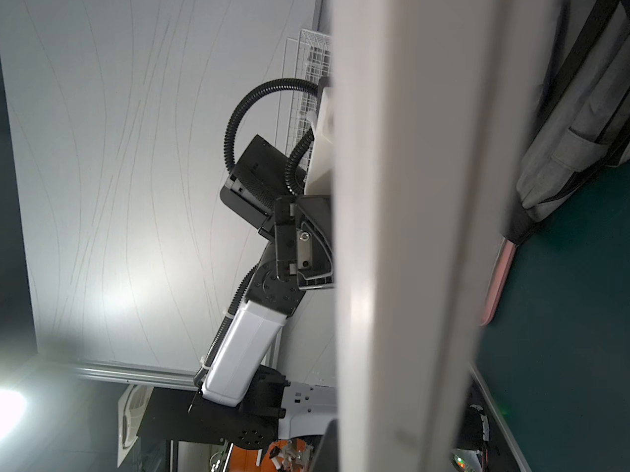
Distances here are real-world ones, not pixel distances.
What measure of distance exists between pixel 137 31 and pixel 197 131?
0.584 ft

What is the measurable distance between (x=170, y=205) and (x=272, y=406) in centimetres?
47.5

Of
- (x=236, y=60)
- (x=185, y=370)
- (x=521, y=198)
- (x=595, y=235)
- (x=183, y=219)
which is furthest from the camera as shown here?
(x=185, y=370)

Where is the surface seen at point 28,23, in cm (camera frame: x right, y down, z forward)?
(-49.5, -34.6, 67.4)

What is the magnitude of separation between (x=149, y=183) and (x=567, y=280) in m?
0.763

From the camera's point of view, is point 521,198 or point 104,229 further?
point 104,229

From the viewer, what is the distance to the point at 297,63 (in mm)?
633

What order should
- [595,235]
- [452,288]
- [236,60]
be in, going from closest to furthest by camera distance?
[452,288], [595,235], [236,60]

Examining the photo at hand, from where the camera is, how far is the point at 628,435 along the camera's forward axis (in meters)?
0.274

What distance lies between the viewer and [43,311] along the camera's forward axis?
2.856ft

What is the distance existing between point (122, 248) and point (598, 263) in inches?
34.23

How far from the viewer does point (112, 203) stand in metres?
0.767

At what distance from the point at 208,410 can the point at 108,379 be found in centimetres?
63.9

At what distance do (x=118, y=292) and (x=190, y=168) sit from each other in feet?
1.112

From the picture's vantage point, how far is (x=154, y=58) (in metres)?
0.668

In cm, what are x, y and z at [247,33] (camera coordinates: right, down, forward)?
(-11.6, -33.8, 63.5)

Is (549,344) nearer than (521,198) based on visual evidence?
Yes

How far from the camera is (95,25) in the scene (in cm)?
66.3

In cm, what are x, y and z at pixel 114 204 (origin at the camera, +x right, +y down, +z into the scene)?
(-41.2, -6.0, 76.6)

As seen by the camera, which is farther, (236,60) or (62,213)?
(62,213)

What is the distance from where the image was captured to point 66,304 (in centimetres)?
85.9

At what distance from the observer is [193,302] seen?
0.820 meters

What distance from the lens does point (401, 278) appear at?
0.041 metres
